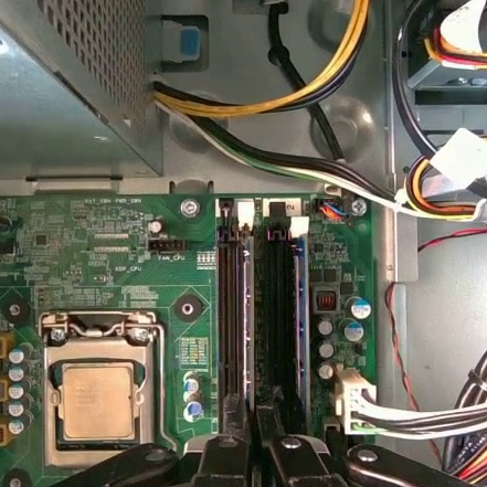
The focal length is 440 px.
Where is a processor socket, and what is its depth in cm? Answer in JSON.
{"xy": [98, 385], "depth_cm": 18.3}
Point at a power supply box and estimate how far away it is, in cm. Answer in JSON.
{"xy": [17, 61], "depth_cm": 7.0}
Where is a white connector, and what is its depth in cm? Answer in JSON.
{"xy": [352, 393], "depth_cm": 16.5}
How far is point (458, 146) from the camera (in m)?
0.116
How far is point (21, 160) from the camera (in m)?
0.155
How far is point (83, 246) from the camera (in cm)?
19.0
